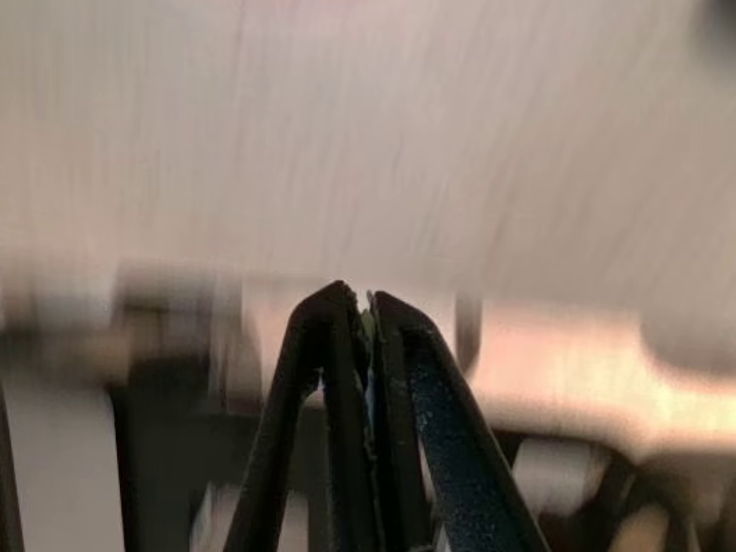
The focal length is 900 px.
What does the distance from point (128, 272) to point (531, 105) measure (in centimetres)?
16.4

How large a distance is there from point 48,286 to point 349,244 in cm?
12.7

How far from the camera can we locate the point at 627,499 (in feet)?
1.146

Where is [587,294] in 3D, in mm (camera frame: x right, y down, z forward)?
(77, 7, 327)

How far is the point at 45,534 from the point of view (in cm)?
40.6

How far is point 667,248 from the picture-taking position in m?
0.317

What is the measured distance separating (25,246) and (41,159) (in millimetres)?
41

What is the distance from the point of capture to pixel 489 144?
30.8 cm

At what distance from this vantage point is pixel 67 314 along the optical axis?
364mm

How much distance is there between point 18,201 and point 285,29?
0.416 feet

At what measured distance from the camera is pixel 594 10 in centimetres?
28.6

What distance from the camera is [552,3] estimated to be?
286 millimetres

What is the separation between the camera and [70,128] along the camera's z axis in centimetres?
32.1

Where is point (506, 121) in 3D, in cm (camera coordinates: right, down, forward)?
(4.4, -5.0, 30.4)

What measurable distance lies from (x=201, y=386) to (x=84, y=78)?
0.432ft

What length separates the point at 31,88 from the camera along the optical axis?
1.032 feet

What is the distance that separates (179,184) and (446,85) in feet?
0.335

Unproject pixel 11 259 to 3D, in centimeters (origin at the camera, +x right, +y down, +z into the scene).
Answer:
(-14.5, -0.7, 35.4)
